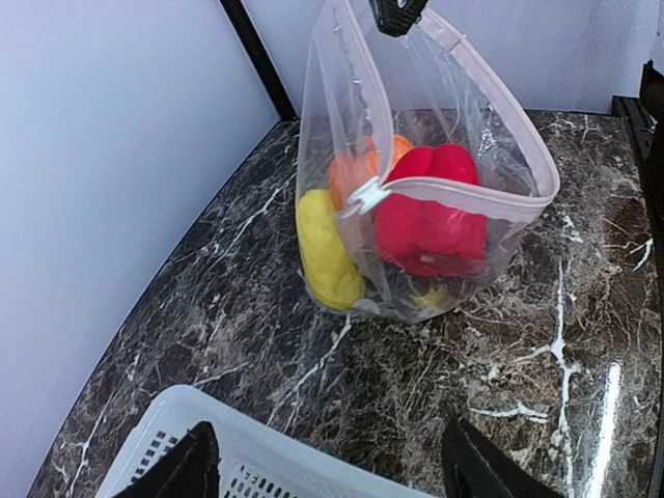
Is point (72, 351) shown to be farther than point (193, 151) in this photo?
No

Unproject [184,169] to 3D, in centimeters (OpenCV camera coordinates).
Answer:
(-26.5, -15.4, 63.2)

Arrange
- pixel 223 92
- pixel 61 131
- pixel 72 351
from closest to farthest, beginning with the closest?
pixel 61 131
pixel 72 351
pixel 223 92

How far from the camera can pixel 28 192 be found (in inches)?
15.58

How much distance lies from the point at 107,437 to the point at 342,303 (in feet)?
1.259

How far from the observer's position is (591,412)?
0.219m

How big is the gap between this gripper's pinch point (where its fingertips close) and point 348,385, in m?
0.251

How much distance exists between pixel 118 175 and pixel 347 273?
44.9 centimetres

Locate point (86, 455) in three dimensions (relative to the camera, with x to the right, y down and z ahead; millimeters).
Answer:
(-338, 293, 370)

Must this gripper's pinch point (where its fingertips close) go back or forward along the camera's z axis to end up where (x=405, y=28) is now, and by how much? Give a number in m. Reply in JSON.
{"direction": "forward", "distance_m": 0.080}

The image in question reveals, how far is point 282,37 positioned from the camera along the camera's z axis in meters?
0.675

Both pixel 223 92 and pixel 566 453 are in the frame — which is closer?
pixel 566 453

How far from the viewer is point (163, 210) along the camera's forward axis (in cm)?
60.5

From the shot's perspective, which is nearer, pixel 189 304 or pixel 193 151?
pixel 189 304

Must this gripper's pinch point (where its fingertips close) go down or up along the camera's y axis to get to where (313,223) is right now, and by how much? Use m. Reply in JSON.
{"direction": "up", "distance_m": 0.077}

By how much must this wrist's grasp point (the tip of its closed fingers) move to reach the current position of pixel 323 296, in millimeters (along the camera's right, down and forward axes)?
(-3, -13, 228)

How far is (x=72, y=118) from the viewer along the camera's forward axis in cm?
43.6

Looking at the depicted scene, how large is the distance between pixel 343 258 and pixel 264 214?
0.297 m

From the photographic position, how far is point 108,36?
45.1cm

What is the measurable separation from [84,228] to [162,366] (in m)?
0.258

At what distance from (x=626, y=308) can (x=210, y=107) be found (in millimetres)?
749

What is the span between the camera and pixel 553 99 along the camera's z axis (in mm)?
524

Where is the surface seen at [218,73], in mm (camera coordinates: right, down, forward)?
(-219, -370, 659)

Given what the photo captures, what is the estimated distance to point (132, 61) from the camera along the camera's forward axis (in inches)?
19.73

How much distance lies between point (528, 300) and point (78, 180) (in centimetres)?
63.0

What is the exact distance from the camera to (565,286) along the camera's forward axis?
0.989 ft

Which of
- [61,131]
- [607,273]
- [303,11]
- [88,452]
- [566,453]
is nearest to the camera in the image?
[566,453]
